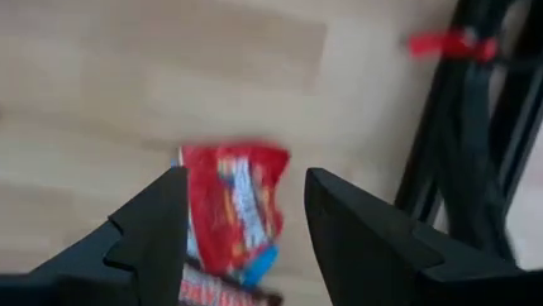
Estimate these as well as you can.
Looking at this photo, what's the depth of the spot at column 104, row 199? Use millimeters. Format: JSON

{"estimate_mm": 255}

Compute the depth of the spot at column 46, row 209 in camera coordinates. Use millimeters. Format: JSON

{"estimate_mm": 247}

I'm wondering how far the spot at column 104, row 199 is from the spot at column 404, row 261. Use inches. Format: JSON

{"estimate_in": 9.0}

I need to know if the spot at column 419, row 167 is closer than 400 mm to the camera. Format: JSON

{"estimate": true}

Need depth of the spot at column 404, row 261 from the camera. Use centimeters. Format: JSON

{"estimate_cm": 6.6}

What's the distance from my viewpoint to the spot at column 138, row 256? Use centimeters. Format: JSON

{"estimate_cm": 6.1}

